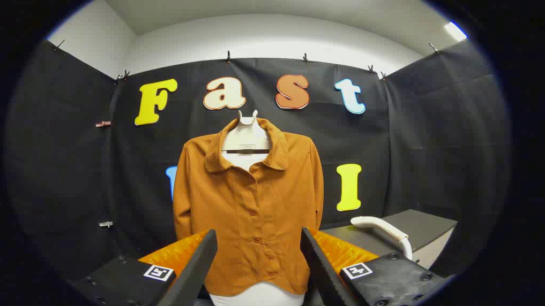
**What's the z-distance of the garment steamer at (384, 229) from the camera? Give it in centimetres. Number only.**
42.0

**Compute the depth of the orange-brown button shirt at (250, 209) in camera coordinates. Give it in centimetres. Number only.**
43.5

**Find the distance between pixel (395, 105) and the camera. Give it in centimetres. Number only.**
101.8

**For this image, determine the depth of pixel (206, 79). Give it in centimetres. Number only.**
87.0

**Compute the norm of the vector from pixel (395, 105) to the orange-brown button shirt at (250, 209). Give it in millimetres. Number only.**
1268

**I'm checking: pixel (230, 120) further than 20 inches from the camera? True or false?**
True.

